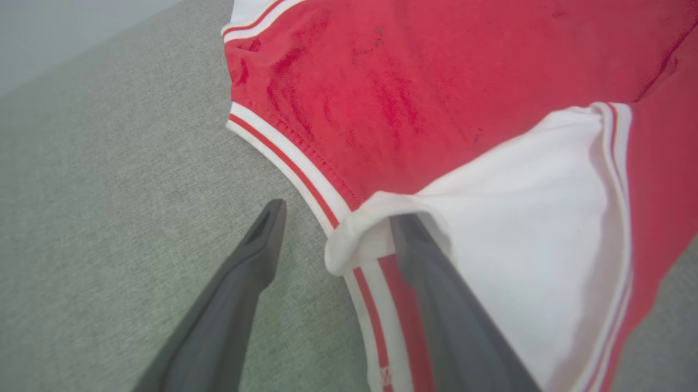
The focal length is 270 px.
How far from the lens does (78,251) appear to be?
0.447 feet

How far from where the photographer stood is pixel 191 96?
0.176 metres

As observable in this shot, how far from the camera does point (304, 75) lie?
163mm

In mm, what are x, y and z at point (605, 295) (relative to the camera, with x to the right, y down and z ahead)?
(101, 44, 101)

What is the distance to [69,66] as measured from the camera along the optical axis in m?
0.219

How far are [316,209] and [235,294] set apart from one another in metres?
0.067

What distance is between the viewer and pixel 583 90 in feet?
0.473

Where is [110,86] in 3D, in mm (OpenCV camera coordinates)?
(-183, -75, 198)

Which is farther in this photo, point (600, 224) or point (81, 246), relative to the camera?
point (81, 246)

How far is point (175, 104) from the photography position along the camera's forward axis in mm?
174

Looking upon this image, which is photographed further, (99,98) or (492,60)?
(99,98)

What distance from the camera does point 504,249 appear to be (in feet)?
0.350

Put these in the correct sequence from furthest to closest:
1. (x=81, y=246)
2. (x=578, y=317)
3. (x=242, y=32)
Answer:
(x=242, y=32) > (x=81, y=246) > (x=578, y=317)

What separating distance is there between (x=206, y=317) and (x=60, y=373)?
12.6 centimetres

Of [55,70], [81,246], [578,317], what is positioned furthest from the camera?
[55,70]

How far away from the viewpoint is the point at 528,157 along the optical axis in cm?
11.9

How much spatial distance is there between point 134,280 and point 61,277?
4.6 centimetres

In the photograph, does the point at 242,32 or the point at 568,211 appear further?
the point at 242,32

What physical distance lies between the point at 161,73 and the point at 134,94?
0.080 ft

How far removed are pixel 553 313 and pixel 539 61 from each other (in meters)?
0.138

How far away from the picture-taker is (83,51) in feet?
0.738

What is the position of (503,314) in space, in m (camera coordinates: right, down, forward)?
(0.059, 0.049, 0.100)

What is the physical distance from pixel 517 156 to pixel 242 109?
0.142m
